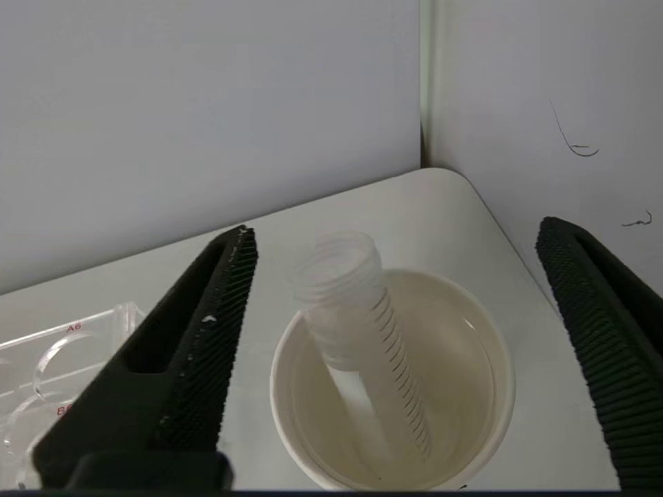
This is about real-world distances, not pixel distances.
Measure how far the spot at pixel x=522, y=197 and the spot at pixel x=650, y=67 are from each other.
10.7 centimeters.
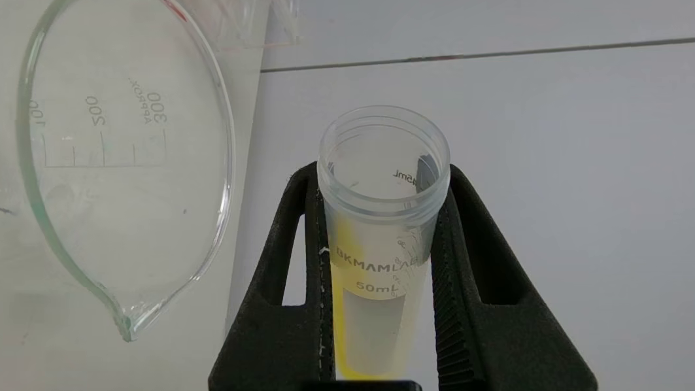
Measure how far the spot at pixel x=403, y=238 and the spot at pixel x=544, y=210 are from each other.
28.6 centimeters.
